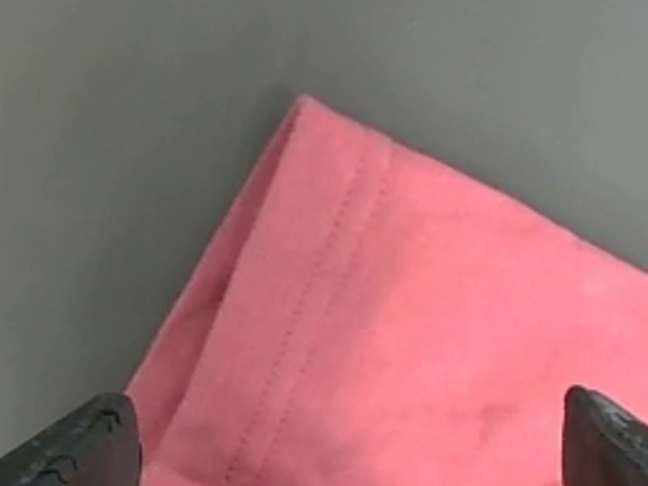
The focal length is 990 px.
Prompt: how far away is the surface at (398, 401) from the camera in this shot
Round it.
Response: 8 inches

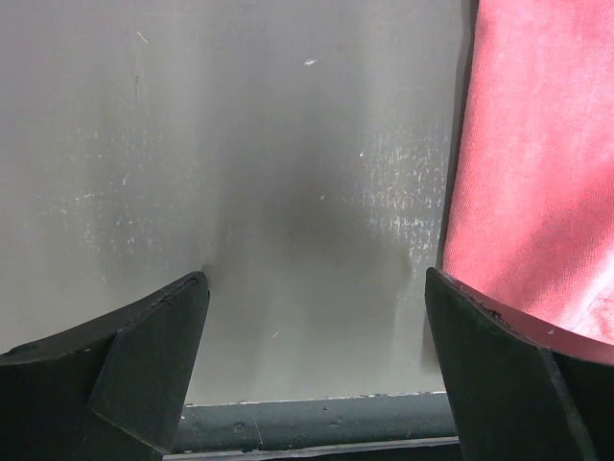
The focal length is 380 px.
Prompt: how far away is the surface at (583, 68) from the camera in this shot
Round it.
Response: 6 inches

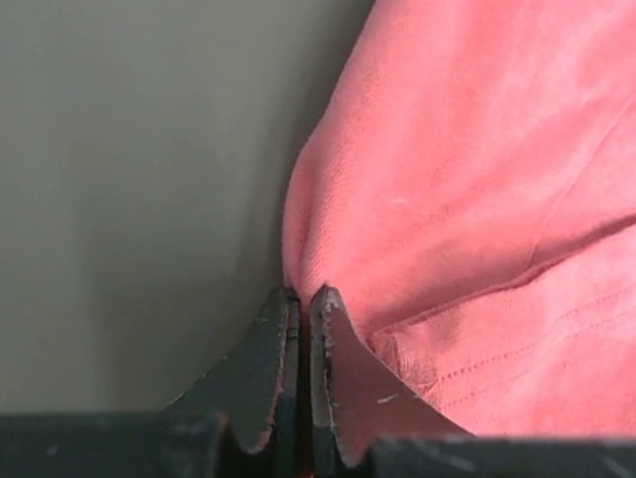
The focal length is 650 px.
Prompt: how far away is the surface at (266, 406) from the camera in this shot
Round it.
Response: 3 inches

